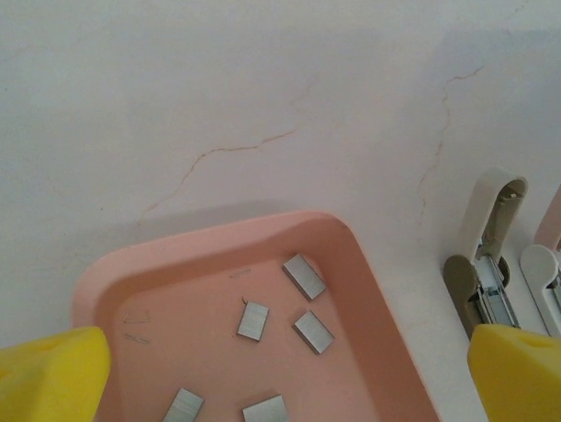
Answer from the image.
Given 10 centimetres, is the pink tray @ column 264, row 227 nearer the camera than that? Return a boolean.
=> false
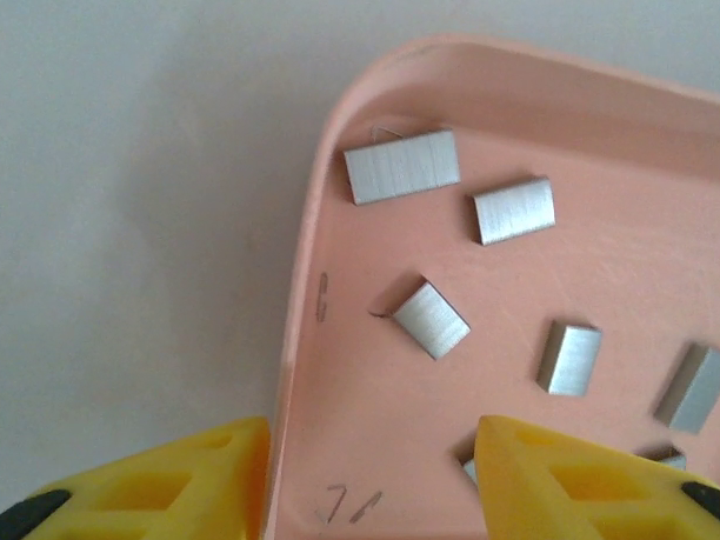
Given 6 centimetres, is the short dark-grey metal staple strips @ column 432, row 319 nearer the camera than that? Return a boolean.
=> false
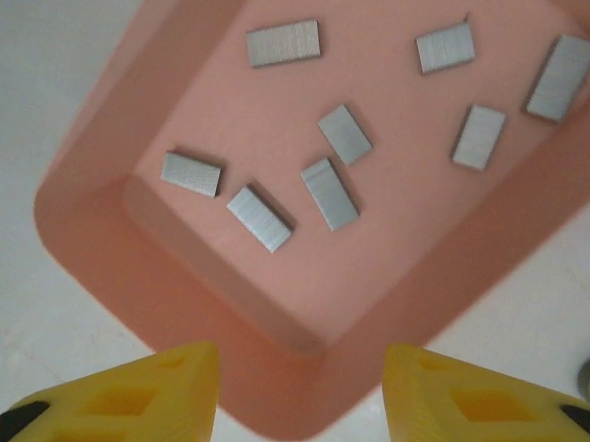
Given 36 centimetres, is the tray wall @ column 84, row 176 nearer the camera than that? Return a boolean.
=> true
